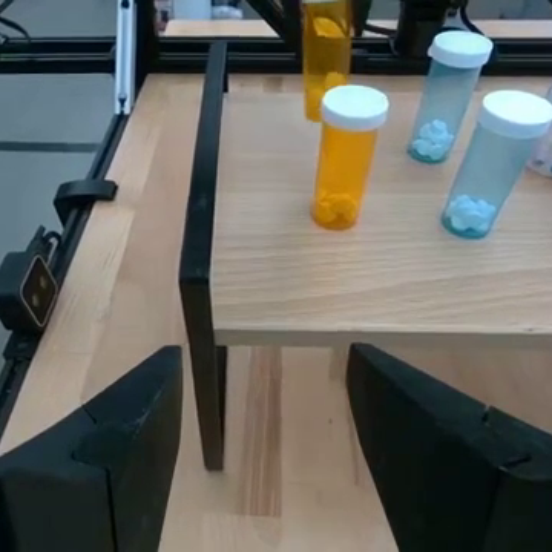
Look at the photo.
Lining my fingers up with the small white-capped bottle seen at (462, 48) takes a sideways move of 4.1 in to the right.
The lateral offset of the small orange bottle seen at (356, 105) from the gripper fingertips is 1.8 in to the right.
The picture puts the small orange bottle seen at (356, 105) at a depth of 7.8 in.
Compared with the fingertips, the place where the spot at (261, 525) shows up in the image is lower.
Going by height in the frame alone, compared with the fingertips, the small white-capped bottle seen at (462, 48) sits higher.
